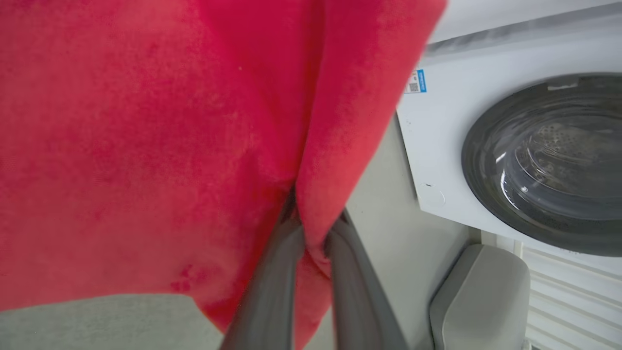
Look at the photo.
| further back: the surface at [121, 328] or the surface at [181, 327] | The surface at [181, 327] |
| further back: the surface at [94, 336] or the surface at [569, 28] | The surface at [569, 28] |
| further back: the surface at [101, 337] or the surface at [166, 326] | The surface at [166, 326] |
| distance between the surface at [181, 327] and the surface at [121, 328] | 3.6 centimeters |
